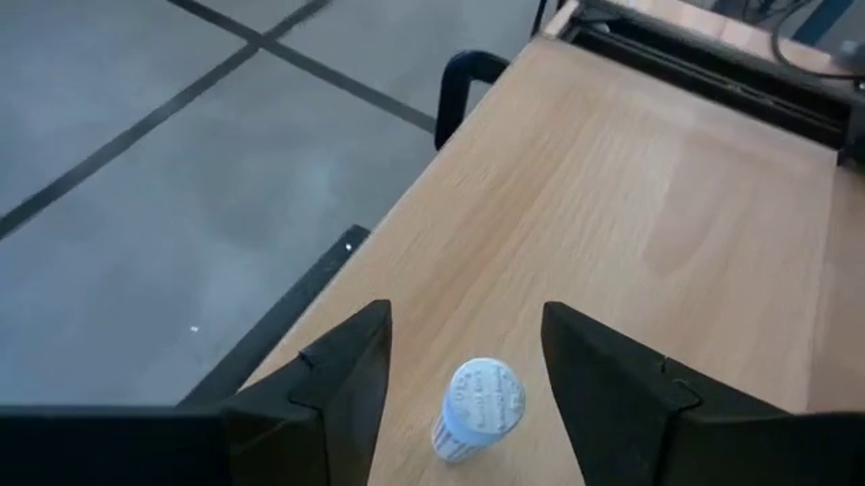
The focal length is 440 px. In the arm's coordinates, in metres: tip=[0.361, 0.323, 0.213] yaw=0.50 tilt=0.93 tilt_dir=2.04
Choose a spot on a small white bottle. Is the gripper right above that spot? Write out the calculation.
Small white bottle: pixel (476, 404)
Going straight down, the gripper lands at: (454, 399)
Offset right in the image ≈ 0.000 m
Offset up in the image ≈ -0.018 m
Image right, in the arm's axes = (cos(yaw), sin(yaw)) = (cos(0.50), sin(0.50)) = (0.878, 0.479)
Image up, in the arm's axes = (-sin(yaw), cos(yaw)) = (-0.479, 0.878)
Move = offset right × image right + offset up × image up = 0.000 × (0.878, 0.479) + (-0.018) × (-0.479, 0.878) = (0.009, -0.016) m
New position = tip + move = (0.361, 0.323) + (0.009, -0.016) = (0.370, 0.307) m
Distance to move = √(0.009² + (-0.016)²) = 0.018 m
Lined up (within 0.02 m)? 0.018 < 0.02, so yes
